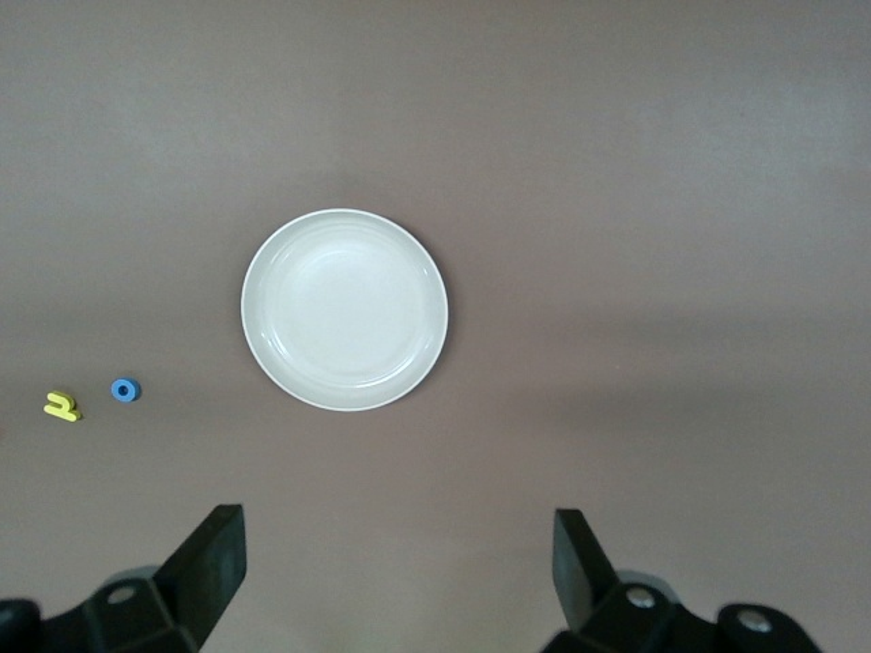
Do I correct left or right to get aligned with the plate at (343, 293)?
left
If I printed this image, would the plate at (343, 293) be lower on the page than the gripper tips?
no
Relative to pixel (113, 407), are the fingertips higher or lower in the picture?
lower
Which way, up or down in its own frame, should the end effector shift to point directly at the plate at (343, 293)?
up
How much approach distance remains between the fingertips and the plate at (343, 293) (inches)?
~14.6 in
